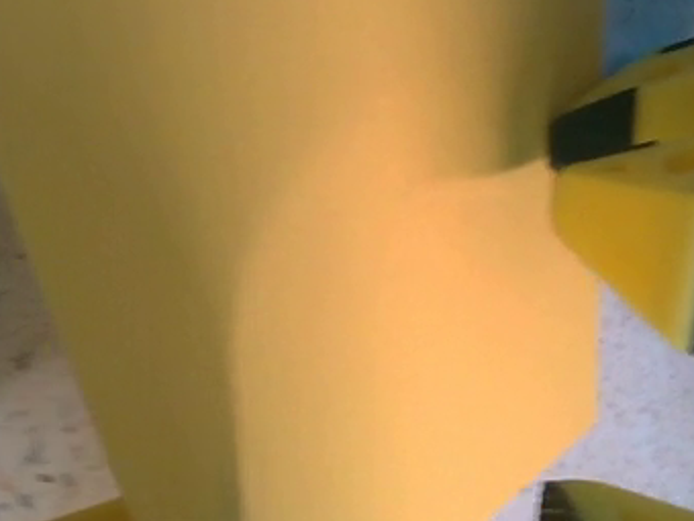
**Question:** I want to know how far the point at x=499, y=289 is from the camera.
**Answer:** 19.0 cm

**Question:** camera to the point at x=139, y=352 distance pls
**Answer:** 12.4 cm

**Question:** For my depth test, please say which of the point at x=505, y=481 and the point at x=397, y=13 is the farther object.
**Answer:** The point at x=505, y=481

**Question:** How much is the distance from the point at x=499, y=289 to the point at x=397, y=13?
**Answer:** 7.4 cm

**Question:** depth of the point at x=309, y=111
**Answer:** 13.7 cm

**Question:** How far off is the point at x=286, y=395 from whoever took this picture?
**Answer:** 14.7 cm

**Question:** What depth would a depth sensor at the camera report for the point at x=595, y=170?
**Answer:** 15.7 cm

